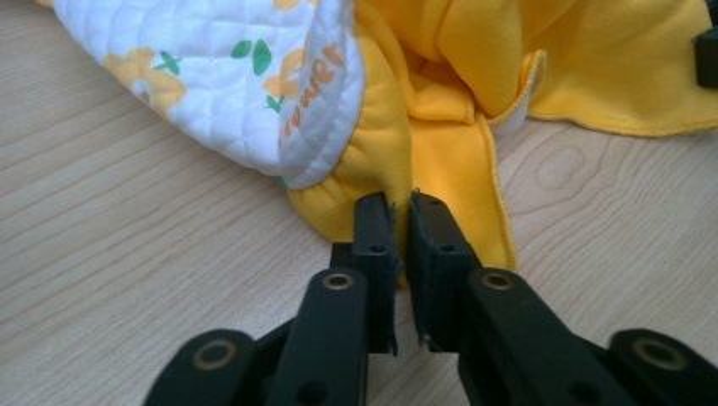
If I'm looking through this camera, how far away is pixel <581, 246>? 4.8 inches.
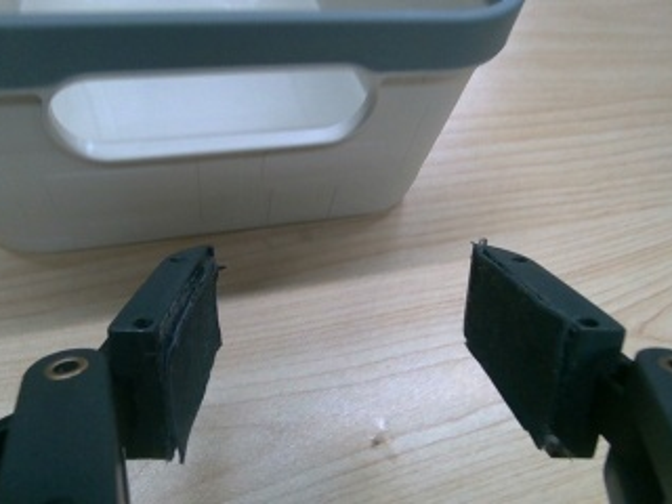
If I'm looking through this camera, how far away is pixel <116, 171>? 5.1 inches.
